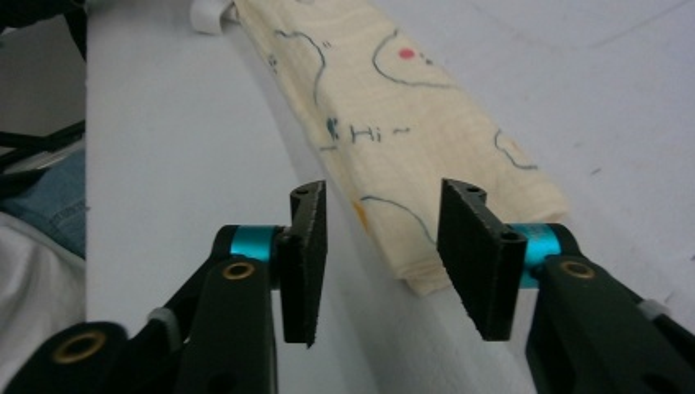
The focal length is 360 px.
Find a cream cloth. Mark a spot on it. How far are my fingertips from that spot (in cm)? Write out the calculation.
Where the fingertips would meet: at (375, 217), depth ≈ 11.2 cm
Cream cloth: at (367, 123), depth ≈ 16.8 cm
Forward = object depth - fingertip depth = 16.8 - 11.2 = 5.6 cm
Right of the fingertips ≈ 0.1 cm
Down from the fingertips ≈ -4.1 cm
Total distance = √(forward² + right² + down²) = √(5.6² + 0.1² + (-4.1)²) = 6.9 cm
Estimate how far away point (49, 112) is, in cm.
132.5
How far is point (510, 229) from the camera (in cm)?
7.2
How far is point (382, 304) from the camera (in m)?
0.132
